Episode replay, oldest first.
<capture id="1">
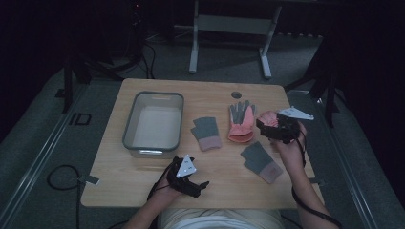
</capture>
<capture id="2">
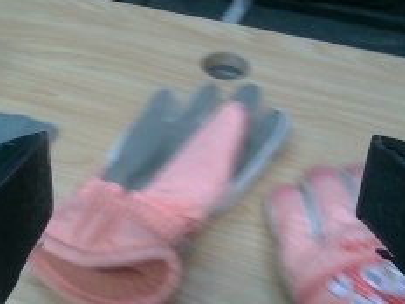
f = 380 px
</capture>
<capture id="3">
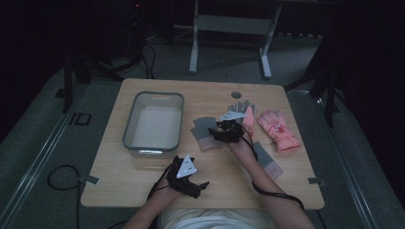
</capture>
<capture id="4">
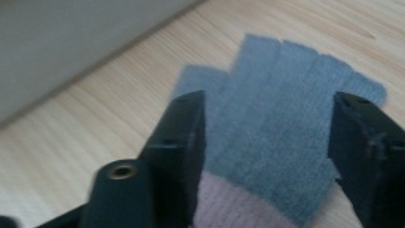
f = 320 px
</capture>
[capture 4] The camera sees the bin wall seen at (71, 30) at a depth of 7.1 inches.
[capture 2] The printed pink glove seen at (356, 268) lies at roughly 8.4 inches from the camera.
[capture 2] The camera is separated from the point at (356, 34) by 63.3 inches.
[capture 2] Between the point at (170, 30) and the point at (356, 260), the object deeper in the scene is the point at (170, 30).
